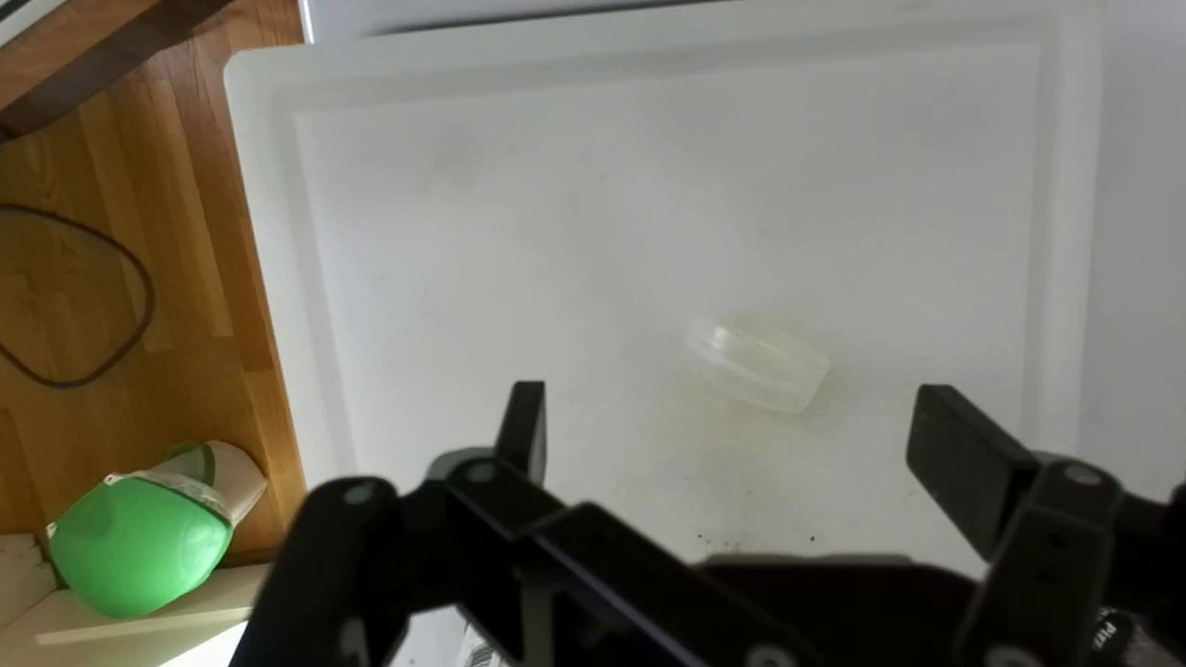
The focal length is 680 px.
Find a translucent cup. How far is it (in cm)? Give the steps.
Pixel: (760, 365)
Opposite edges: (690, 327), (815, 394)
Span in the image = sqrt((815 - 690)^2 + (394 - 327)^2) = 142 px
Actual span ≈ 5.2 cm
Depth = focal length * actual span / span in the image = 680 * 5.2 / 142 = 24.9 cm
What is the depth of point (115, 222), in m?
1.232
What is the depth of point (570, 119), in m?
0.226
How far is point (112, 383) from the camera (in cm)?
130.7
